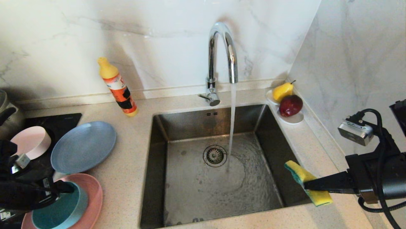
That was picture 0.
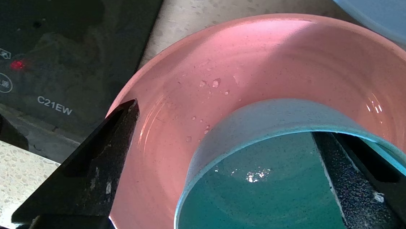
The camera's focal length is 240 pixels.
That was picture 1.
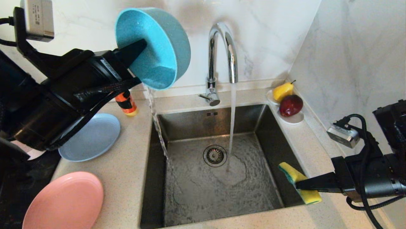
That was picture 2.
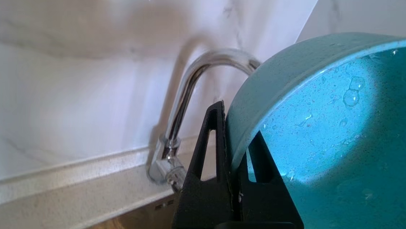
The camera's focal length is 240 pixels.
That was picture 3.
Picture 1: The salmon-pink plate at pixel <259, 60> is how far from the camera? 146 millimeters
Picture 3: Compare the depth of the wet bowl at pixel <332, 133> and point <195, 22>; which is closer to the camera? The wet bowl at pixel <332, 133>
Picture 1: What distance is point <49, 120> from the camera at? 172 millimeters
